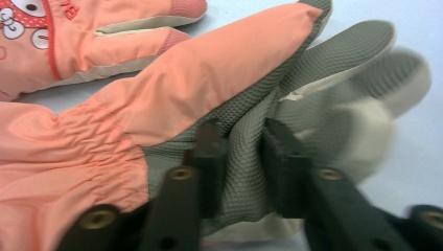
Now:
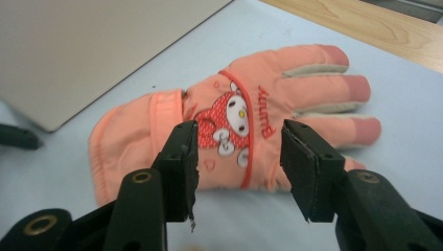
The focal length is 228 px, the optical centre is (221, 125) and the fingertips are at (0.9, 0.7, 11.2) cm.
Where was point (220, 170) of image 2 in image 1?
[15, 56]
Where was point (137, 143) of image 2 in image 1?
out of view
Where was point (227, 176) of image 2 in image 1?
[27, 61]
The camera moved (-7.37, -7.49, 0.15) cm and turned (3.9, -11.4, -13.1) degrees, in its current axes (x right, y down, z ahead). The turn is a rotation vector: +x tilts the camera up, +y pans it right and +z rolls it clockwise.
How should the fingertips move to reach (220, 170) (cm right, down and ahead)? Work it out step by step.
Match in image 1: (15, 56)
Lens distortion: small
With the camera's turn undone = (15, 56) rotated by (-3.9, 11.4, 13.1) degrees = (104, 47)
Shift in y = 47 - 170 = -123 px
Pixels from centre = 47 - 125 = -78 px
Depth = (focal length * move down - pixels from centre * move ahead) / shift = (228 * (-7.49) - (-78) * 0.15) / (-123) = (-1707.72 - (-11.7)) / (-123) = -1696.02 / (-123) = 13.8 cm
Right of the camera = (x - centre x) * depth / focal length = (220 - 221) * 13.8 / 228 = -0.1 cm
Down from the camera = (y - centre y) * depth / focal length = (170 - 125) * 13.8 / 228 = 2.7 cm
Offset = (right, down, depth) - fingertips = (-0.1, 2.7, 13.8) - (0.9, 0.7, 11.2) = (-1.0, 2.0, 2.6) cm
Would closing now pinch that exact spot? no
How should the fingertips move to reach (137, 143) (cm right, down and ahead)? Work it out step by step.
Match in image 1: out of view, so can't triangulate
Estimated depth: about 15.5 cm
Right of the camera = (x - centre x) * depth / focal length = (137 - 221) * 15.5 / 228 = -5.7 cm
Down from the camera = (y - centre y) * depth / focal length = (143 - 125) * 15.5 / 228 = 1.2 cm
Offset = (right, down, depth) - fingertips = (-5.7, 1.2, 15.5) - (0.9, 0.7, 11.2) = (-6.6, 0.5, 4.3) cm
Would closing now pinch that exact spot? no
